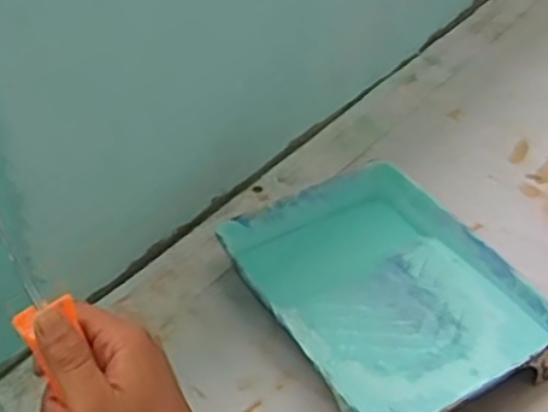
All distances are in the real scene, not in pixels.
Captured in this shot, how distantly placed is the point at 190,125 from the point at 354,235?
24.9 cm

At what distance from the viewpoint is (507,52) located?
127.6 cm

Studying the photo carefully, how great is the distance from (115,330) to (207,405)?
40.5 cm

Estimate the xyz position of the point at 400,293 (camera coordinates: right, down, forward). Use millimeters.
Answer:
(149, 100, 878)

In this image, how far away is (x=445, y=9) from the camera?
1312 mm

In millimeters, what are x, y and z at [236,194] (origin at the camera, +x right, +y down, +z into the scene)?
(-51, -18, 1024)

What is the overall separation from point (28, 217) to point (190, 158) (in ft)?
0.82

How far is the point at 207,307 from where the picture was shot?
88.9cm

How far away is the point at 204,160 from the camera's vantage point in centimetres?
96.6

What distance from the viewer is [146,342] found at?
1.415 ft

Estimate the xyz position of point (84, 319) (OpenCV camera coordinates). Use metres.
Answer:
(-0.107, 0.063, 0.434)

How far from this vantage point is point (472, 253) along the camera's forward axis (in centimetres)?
89.1

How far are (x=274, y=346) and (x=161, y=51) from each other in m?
0.36

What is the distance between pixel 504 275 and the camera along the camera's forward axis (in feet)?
2.80

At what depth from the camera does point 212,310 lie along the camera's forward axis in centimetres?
88.7

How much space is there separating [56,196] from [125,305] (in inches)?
6.54

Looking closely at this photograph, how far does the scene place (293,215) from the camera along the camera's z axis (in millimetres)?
931

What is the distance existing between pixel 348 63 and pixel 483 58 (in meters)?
0.28
